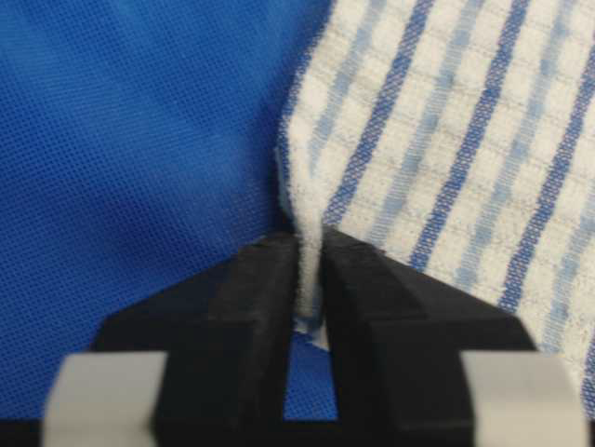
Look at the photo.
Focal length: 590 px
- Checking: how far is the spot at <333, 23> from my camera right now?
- 177 mm
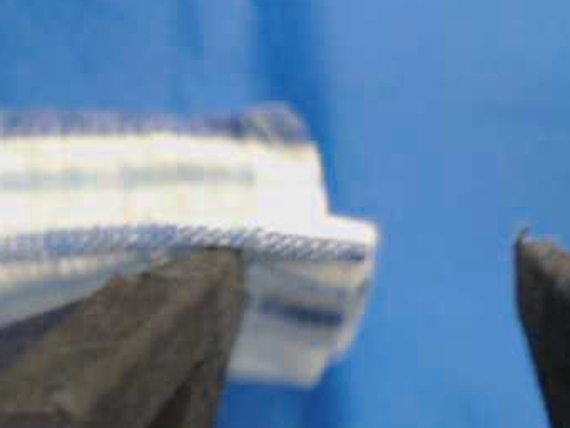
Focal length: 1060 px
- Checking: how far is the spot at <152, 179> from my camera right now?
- 248 mm
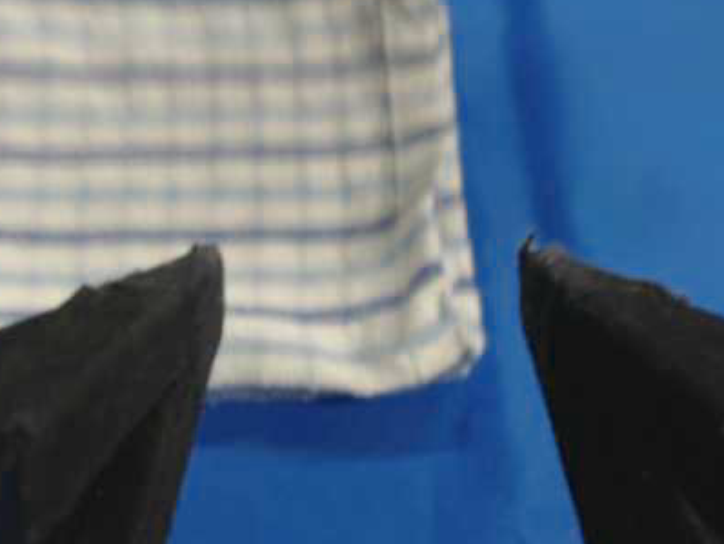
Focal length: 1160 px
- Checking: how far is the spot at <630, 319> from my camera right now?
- 115 mm
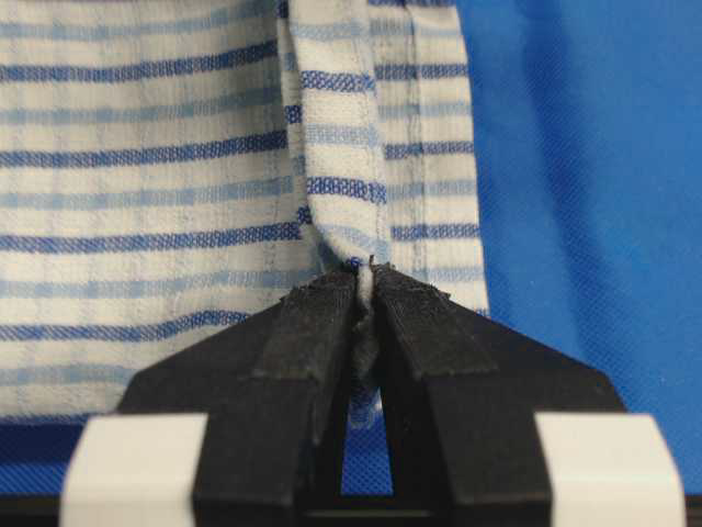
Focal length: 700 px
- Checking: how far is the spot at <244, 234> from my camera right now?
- 194 mm
